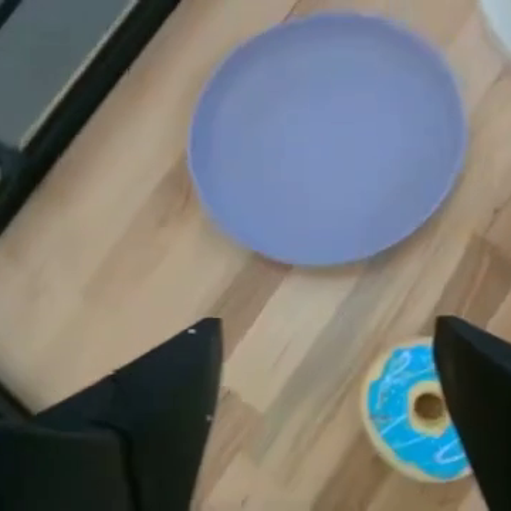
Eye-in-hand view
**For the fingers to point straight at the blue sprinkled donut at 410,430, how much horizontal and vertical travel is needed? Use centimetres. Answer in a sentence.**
Move the gripper 6.0 centimetres right and 12.9 centimetres down.

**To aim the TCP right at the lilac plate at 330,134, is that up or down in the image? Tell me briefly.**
Up, as the camera sees it.

